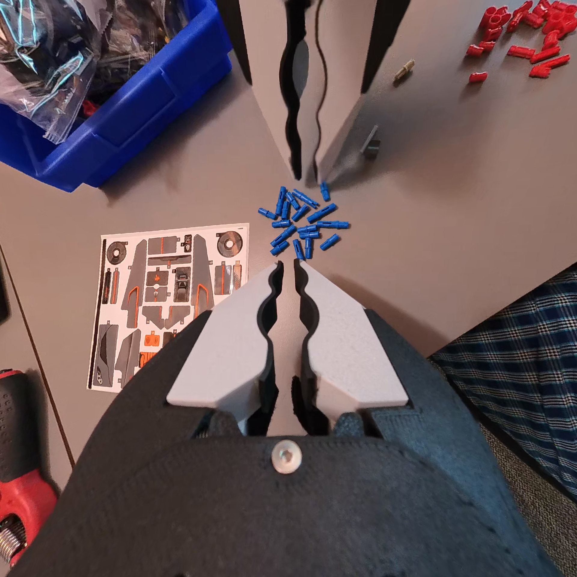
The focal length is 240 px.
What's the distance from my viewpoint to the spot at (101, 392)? 225 mm.
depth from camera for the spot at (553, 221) 155 mm.
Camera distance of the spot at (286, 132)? 155 mm.
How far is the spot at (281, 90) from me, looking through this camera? 139 mm.
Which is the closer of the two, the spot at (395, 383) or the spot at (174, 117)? The spot at (395, 383).
